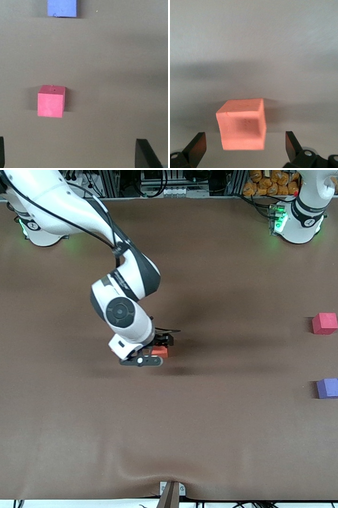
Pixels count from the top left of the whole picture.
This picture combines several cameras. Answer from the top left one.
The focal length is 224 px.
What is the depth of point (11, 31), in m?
0.55
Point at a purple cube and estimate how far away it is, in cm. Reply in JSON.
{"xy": [62, 1], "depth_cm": 47.9}
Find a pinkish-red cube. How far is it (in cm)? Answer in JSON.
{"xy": [51, 102], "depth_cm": 53.0}
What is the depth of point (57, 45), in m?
0.56
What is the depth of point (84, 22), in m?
0.54
